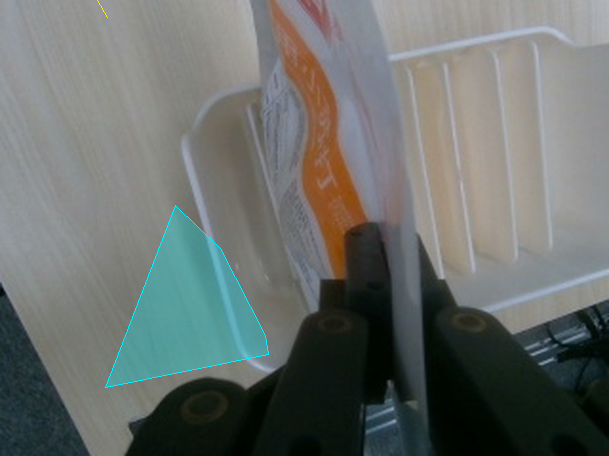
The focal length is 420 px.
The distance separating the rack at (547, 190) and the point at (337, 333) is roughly 9 inches.
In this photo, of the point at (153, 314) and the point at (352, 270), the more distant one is the point at (153, 314).
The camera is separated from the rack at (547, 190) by 10 inches.
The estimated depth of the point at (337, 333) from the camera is 3 inches.
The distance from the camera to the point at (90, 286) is 11 inches.
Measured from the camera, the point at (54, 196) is 11 inches away.
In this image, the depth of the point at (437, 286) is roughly 3 inches.
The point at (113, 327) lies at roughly 11 inches from the camera.
